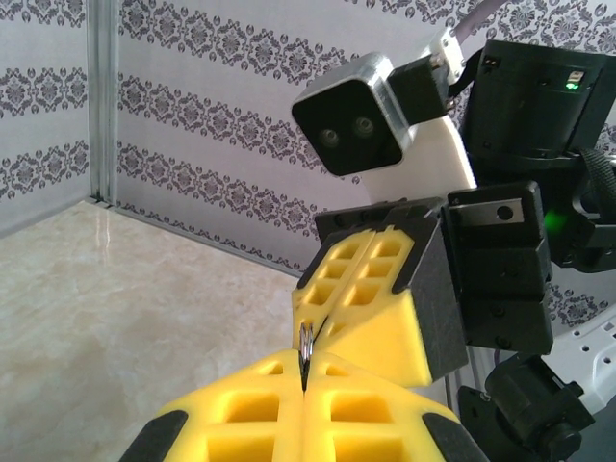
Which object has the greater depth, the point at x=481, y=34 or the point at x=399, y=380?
point at x=481, y=34
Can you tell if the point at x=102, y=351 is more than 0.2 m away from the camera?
Yes
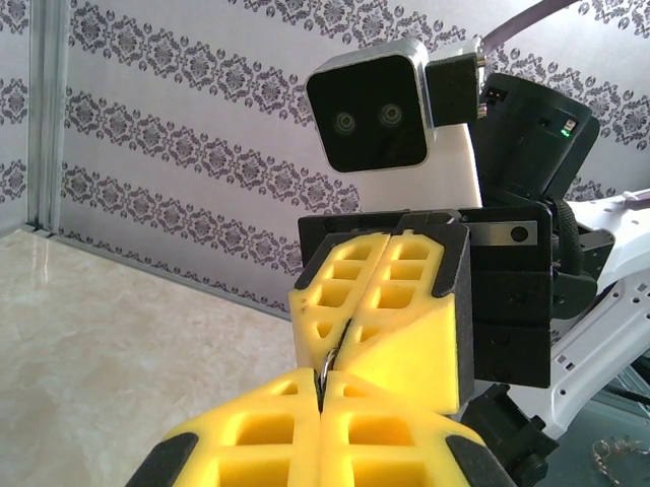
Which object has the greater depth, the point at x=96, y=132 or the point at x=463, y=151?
point at x=96, y=132
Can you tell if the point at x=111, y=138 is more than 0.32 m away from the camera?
Yes
